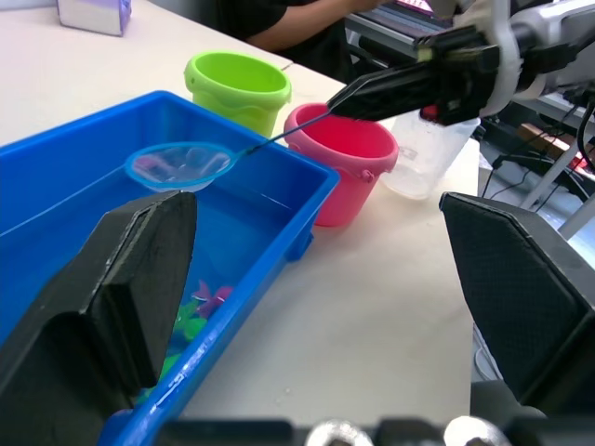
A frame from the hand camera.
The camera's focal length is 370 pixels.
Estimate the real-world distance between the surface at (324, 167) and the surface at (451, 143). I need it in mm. Around 200 millimetres
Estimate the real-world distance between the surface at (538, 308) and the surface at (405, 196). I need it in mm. Around 409 millimetres
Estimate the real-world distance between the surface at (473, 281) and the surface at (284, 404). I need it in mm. Around 175 millimetres
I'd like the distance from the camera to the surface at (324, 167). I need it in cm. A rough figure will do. Around 31 centimetres
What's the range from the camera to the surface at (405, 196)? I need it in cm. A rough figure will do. Around 46 centimetres
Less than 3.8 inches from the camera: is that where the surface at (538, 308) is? Yes
